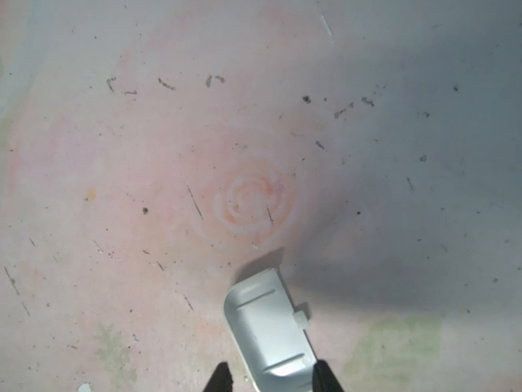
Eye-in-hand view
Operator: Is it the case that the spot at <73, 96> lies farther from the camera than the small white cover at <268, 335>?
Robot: yes
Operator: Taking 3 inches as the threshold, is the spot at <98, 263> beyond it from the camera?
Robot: yes
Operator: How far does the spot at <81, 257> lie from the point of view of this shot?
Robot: 149 millimetres
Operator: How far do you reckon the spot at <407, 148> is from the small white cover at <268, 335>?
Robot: 103 millimetres
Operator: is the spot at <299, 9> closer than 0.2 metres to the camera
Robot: yes
